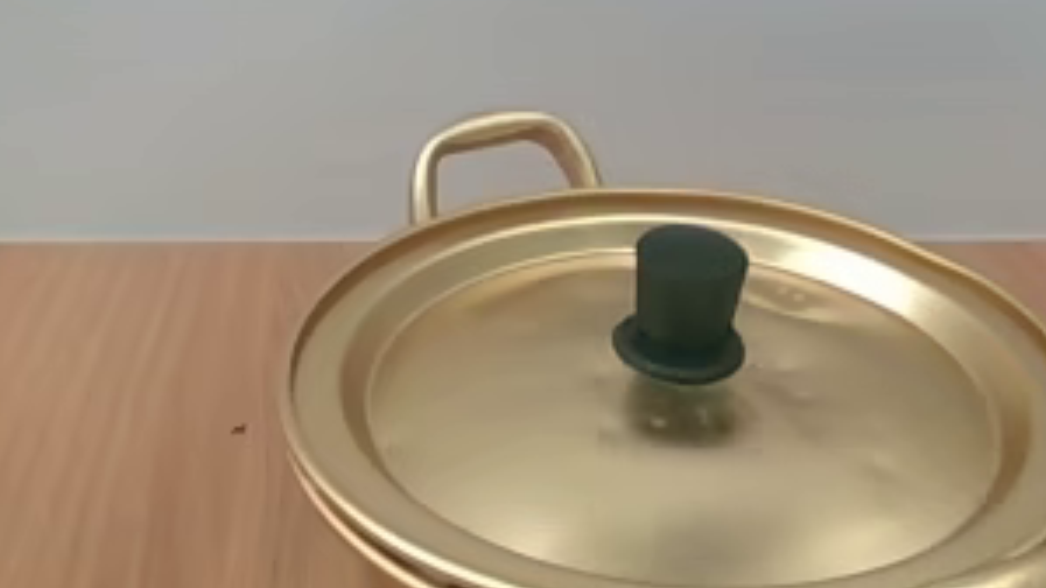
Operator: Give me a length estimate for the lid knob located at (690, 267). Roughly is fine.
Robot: Around 32 mm, longest side.
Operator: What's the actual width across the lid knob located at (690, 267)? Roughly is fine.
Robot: I'd say 21 mm.
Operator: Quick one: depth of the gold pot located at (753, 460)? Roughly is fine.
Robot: Somewhere near 262 mm.
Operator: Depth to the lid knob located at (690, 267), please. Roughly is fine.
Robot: It's roughly 274 mm from the lens.
